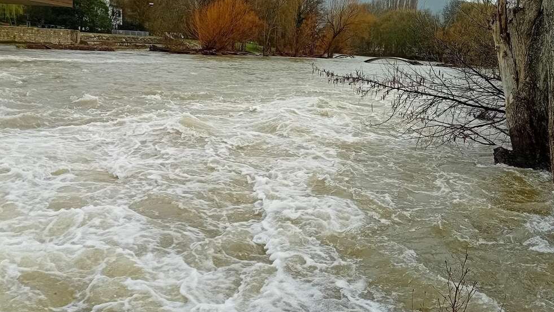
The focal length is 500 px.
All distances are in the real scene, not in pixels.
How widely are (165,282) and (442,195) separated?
371 centimetres

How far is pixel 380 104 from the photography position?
1434 cm

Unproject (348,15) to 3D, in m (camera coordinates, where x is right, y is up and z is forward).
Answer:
(6.33, 12.50, 43.53)

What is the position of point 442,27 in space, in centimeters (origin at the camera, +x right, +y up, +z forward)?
(326, 253, 954)

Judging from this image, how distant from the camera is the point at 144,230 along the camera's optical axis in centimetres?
487

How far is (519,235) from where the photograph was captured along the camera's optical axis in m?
4.91

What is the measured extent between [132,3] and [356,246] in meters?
49.9

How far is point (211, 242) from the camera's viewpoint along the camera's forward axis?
467 centimetres

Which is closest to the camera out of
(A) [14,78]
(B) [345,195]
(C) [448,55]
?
(B) [345,195]

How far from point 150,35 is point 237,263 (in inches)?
1781

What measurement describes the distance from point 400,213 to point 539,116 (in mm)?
2776

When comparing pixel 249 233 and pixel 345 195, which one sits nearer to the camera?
pixel 249 233

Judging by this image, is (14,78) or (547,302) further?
(14,78)

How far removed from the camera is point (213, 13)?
117ft

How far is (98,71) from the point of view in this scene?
60.9ft

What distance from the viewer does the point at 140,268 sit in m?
4.14

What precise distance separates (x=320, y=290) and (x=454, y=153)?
5303 millimetres

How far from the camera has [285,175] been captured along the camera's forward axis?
6.79 metres

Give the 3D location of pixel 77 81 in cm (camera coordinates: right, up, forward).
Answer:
(-580, 216, 1480)

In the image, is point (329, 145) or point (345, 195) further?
point (329, 145)

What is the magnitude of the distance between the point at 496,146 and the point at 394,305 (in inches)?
239

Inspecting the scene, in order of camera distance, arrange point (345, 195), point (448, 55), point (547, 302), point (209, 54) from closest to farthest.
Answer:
point (547, 302)
point (345, 195)
point (448, 55)
point (209, 54)

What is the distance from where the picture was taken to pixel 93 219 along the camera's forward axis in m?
5.02
